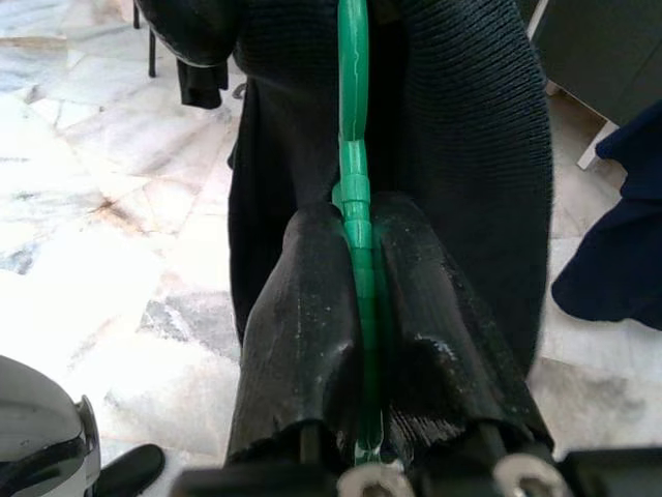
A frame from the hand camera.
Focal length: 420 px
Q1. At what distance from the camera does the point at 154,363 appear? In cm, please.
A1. 79.5

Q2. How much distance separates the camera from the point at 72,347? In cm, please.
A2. 80.3

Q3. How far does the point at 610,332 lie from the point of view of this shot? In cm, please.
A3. 93.0

